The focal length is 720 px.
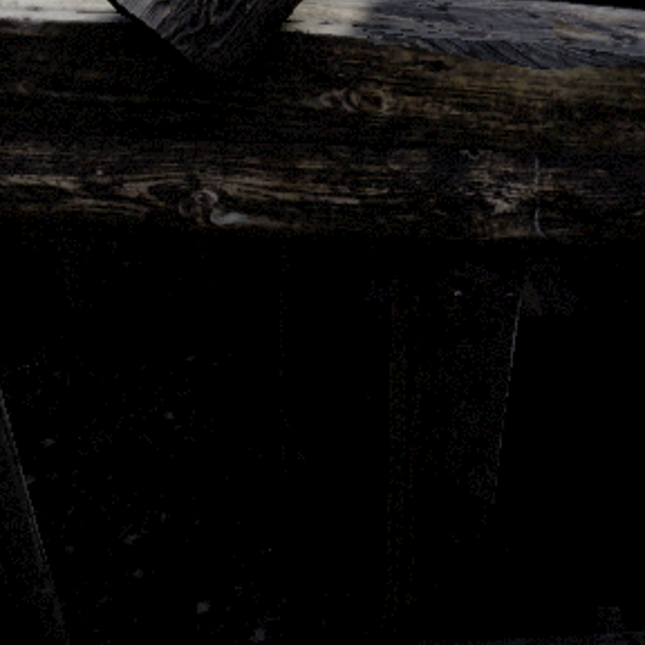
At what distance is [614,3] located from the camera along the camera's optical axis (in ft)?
12.3

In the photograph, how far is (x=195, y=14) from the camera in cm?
186

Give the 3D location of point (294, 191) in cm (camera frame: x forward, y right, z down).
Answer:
(241, -9, -46)

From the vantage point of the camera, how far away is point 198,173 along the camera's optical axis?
2.38 m

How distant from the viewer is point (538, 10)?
2460 mm

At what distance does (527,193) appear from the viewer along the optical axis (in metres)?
2.47

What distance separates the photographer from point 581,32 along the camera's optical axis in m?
2.35

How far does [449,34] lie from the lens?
2220 mm

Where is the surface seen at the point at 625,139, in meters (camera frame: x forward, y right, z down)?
(2.43, 1.08, -0.65)

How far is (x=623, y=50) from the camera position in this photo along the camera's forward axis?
89.6 inches

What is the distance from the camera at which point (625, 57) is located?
88.8 inches

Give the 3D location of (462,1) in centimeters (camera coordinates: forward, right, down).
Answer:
(247, 52, -119)
